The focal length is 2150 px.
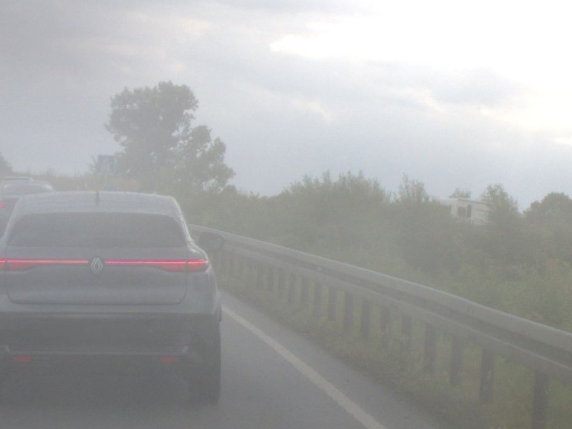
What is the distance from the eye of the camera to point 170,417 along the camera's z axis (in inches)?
541

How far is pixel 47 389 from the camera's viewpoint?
1368 cm

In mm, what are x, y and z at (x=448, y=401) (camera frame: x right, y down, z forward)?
(1186, 1355, 15723)

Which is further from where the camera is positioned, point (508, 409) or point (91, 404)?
point (508, 409)

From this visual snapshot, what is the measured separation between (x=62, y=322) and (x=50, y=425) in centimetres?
66

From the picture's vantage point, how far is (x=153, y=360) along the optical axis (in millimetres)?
13757

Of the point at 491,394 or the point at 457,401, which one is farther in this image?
the point at 491,394

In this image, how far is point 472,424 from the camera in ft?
47.5

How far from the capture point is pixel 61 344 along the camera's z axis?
13.7 metres

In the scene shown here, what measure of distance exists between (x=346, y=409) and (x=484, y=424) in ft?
4.23

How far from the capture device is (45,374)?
540 inches

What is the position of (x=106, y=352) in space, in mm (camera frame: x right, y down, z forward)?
(-1144, 876, 13681)

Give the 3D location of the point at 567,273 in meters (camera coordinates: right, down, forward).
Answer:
(3.35, 0.69, 25.69)

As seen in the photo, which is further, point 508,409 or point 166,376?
point 508,409

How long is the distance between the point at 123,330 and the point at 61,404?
2.02 ft

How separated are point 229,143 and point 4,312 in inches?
71.4

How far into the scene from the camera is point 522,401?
1604 centimetres

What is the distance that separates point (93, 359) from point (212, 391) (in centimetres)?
79

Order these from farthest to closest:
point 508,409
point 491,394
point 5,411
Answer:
point 491,394, point 508,409, point 5,411

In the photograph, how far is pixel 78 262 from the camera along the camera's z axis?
13.8 meters

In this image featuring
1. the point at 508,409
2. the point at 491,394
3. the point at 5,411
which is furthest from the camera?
the point at 491,394

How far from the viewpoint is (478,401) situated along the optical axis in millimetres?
15738

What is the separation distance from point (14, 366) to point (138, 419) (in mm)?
867
